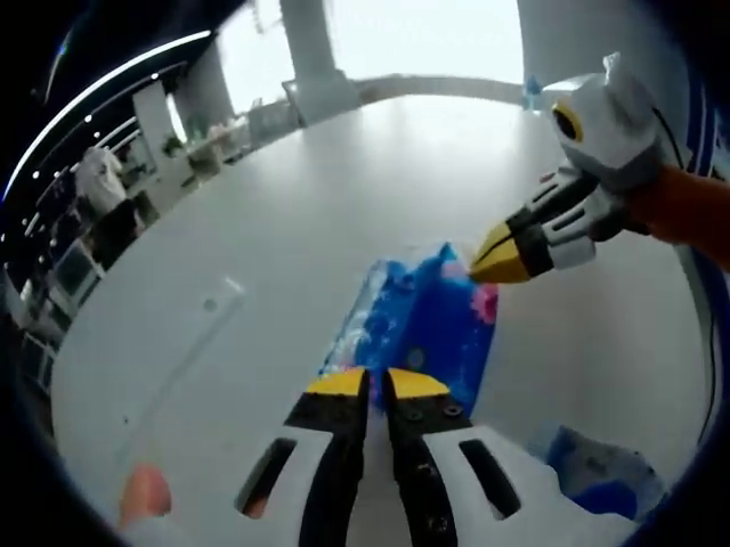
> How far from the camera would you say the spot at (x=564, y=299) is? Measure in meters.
~0.170 meters
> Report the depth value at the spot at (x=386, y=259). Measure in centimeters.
~23.8 centimeters
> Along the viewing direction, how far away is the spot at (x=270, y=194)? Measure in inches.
~15.9 inches
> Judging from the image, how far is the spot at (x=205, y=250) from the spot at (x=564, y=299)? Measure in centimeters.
~46.1 centimeters
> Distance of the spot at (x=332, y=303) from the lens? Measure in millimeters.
~209 millimeters
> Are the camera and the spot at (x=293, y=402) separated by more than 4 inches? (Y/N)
Y
